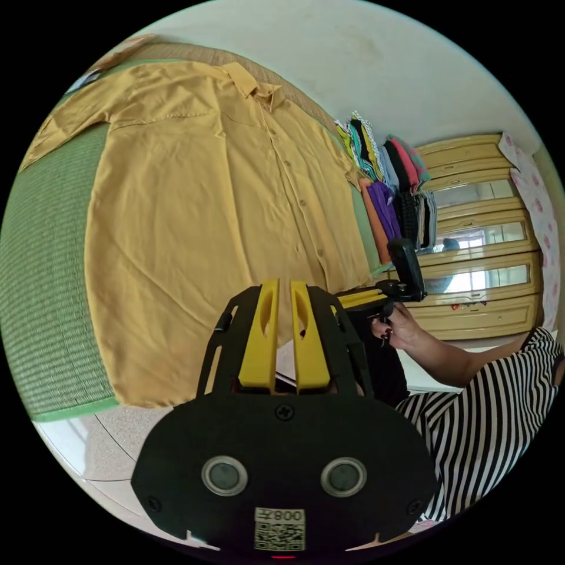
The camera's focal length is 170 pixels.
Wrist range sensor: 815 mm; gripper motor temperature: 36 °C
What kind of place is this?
It is an indoor room with pale walls, a tiled floor and wooden cabinets.
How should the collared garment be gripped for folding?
Pinch it gently by the fabric edge and move slowly so it doesn't wrinkle or snag.
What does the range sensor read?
815 mm
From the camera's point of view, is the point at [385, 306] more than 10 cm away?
yes
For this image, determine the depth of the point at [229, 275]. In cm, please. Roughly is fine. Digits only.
20
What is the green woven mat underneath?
The green woven mat is under a spread-out yellow shirt.
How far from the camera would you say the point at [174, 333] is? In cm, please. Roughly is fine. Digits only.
15
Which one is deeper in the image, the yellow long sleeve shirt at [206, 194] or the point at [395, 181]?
point at [395, 181]
